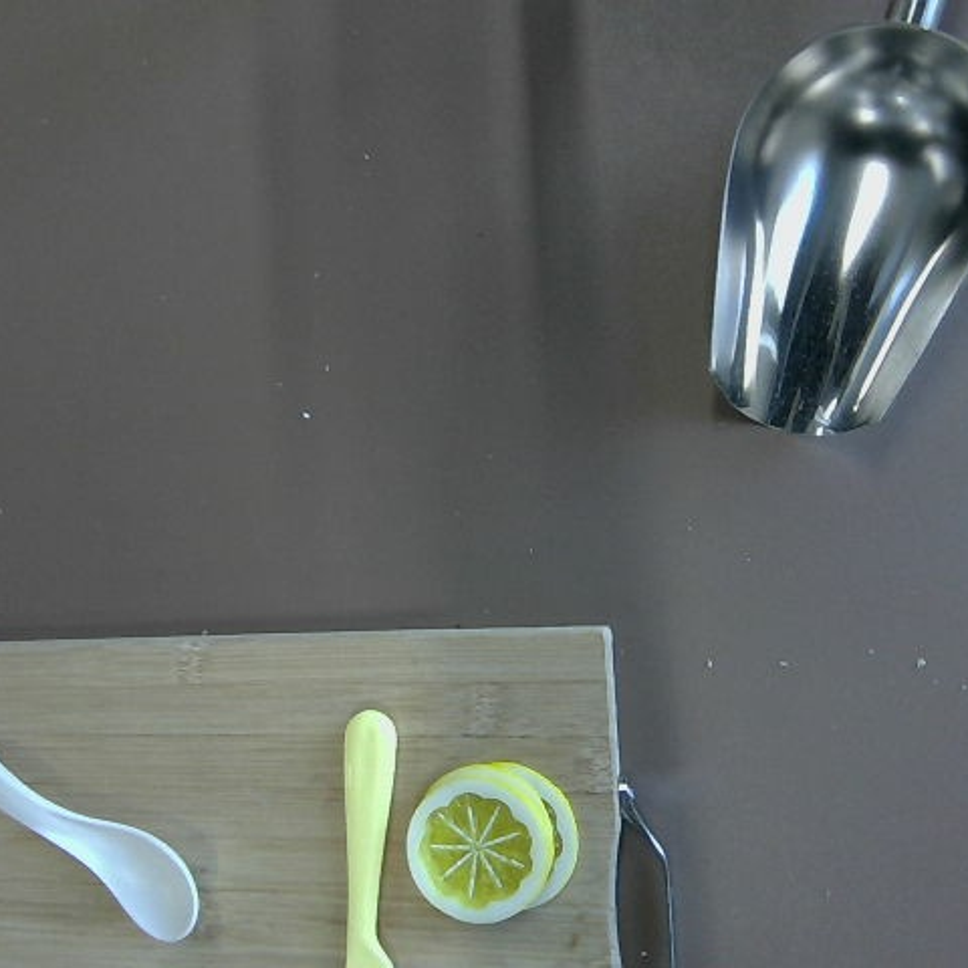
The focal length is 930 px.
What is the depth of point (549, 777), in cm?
37.9
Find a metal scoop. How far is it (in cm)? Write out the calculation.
Location: (868, 176)
Endpoints: (733, 153), (967, 270)
Apparent size = sqrt((967 - 733)**2 + (270 - 153)**2) = 262 px
True size ~ 9.5 cm
Distance from the camera = focal length * true size / apparent size = 930 * 9.5 / 262 = 33.7 cm
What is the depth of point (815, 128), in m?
0.34
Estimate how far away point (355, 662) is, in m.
0.40
